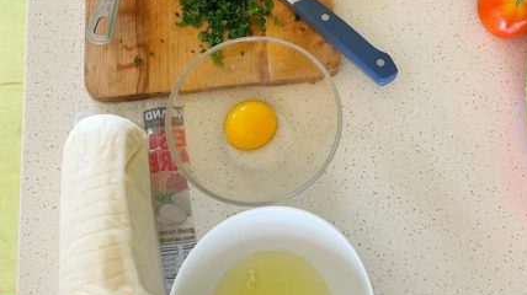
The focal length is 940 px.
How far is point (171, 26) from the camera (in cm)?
84.3
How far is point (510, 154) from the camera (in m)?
0.82
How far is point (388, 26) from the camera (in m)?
0.87
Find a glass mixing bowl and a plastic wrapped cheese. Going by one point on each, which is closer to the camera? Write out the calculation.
Glass mixing bowl: pixel (253, 84), depth: about 82.5 cm
Plastic wrapped cheese: pixel (111, 243), depth: about 70.6 cm
Depths: 70.6 < 82.5
Closer to the camera: plastic wrapped cheese
